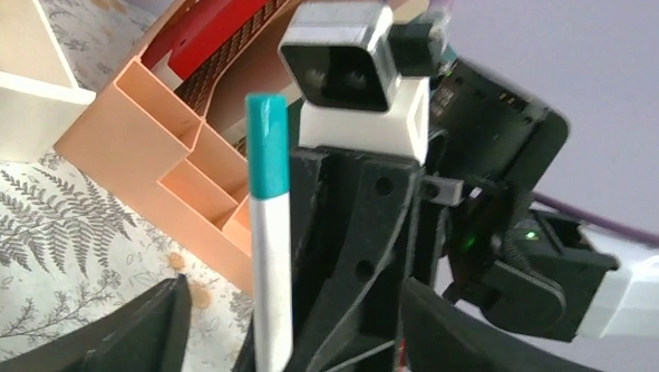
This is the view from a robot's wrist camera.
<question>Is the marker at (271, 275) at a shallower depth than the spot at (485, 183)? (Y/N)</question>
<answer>Y</answer>
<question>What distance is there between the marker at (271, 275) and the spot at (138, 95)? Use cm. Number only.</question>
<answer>34.8</answer>
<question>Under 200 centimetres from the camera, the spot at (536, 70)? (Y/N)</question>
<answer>Y</answer>
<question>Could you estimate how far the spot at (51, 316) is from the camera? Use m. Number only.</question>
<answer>0.308</answer>
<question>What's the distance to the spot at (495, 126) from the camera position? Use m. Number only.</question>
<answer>0.248</answer>
